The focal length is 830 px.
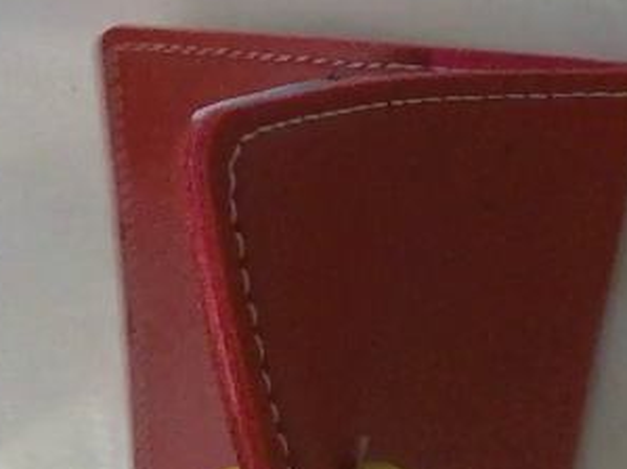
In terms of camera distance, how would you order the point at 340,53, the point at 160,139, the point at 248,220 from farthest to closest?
1. the point at 160,139
2. the point at 340,53
3. the point at 248,220

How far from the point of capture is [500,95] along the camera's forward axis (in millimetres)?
92

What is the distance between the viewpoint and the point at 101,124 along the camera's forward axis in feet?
0.614

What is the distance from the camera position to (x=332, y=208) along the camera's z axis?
8.0 cm

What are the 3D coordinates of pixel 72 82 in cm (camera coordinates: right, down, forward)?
(-5.6, -3.5, 19.0)

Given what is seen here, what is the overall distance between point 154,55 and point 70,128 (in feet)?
0.167

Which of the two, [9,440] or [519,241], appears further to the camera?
[9,440]

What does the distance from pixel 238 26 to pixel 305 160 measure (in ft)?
0.262

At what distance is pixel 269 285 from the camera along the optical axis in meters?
0.075

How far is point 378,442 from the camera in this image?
9.5cm

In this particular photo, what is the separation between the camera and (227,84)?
0.144 metres

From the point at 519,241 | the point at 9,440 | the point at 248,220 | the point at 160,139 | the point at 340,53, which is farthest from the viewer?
the point at 9,440

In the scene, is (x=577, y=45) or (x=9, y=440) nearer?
(x=577, y=45)

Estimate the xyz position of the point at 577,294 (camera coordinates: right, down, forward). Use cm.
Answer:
(3.6, 0.8, 11.2)

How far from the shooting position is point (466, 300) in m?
0.099

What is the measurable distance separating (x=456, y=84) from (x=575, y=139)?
0.073 ft

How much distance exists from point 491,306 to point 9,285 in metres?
0.180

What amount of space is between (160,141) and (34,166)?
0.223 ft

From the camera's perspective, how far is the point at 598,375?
0.121 m

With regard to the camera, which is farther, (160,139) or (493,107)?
(160,139)

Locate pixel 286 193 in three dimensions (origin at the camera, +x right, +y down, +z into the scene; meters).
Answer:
(-0.003, -0.004, 0.076)

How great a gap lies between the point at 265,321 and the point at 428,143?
0.089ft

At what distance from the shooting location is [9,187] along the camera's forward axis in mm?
226
